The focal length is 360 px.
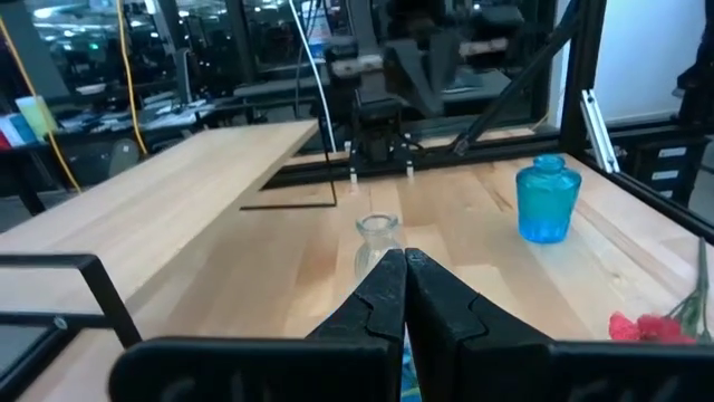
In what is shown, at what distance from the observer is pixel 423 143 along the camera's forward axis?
2.507 ft

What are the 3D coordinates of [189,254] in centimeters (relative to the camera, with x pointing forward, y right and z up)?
(25.1, -11.9, -3.4)

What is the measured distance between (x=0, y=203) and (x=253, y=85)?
11.800ft

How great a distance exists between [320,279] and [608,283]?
0.310m

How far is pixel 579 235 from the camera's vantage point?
445 mm

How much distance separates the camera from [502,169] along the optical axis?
651 millimetres

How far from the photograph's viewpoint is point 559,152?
0.683 meters

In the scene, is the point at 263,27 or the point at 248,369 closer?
the point at 248,369

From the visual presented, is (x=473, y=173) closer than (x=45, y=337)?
No

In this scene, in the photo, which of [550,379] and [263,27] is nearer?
[550,379]

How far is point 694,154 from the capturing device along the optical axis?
658mm

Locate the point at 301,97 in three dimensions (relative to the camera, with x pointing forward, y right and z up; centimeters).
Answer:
(100.9, -16.3, 30.0)

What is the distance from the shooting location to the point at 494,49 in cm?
35.2

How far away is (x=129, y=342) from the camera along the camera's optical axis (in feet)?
0.657

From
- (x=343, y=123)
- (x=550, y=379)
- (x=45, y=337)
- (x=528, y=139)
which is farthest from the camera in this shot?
(x=343, y=123)

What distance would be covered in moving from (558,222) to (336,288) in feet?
0.890

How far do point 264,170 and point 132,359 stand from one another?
0.346 metres

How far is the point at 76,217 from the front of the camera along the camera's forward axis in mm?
322

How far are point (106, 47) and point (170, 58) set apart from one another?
2.044ft

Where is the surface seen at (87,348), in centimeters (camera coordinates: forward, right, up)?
(38.2, -29.1, -15.4)

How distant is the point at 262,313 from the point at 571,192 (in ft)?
1.215

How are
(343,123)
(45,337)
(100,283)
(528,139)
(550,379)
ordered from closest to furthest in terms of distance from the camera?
(550,379) < (100,283) < (45,337) < (528,139) < (343,123)

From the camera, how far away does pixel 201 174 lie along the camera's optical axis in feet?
1.257
